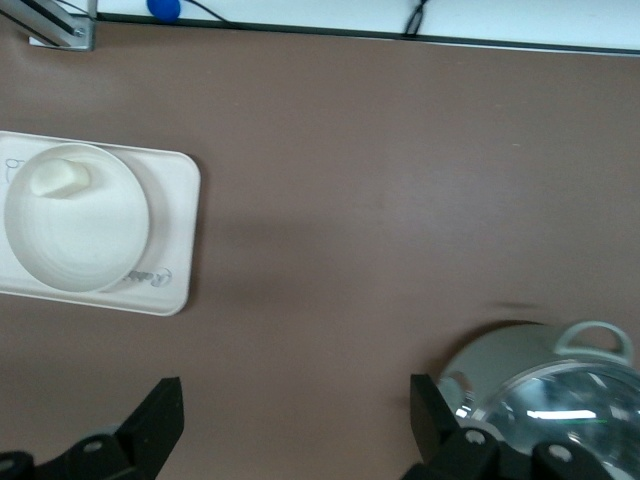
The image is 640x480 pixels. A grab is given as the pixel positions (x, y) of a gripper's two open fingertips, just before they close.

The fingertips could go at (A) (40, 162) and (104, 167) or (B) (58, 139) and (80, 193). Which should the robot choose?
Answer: B

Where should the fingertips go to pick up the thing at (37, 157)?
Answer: [[52, 138], [65, 204]]

